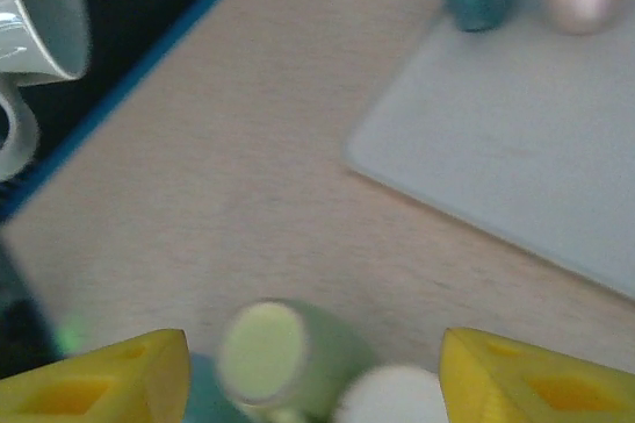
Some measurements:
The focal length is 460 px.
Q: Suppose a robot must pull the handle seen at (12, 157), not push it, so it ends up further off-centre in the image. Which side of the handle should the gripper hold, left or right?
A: left
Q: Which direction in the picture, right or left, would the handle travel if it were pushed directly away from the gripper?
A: left
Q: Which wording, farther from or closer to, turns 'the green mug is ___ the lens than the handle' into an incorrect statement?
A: closer to
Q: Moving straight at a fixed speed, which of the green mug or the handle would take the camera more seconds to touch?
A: the green mug
